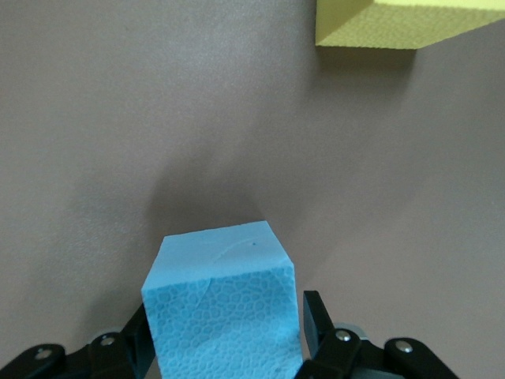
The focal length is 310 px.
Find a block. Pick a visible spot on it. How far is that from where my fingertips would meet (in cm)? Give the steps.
Where the fingertips would meet: pixel (234, 302), depth: about 16.4 cm
Block: pixel (219, 290), depth: about 12.1 cm
Ahead = object depth - fingertip depth = 12.1 - 16.4 = -4.3 cm
Right of the fingertips: about -0.3 cm
Down from the fingertips: about -2.0 cm
Distance = sqrt(ahead^2 + right^2 + down^2) = sqrt((-4.3)^2 + (-0.3)^2 + (-2.0)^2) = 4.8 cm
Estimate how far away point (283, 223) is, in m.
0.181
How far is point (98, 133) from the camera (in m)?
0.157
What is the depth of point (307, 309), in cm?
14.1
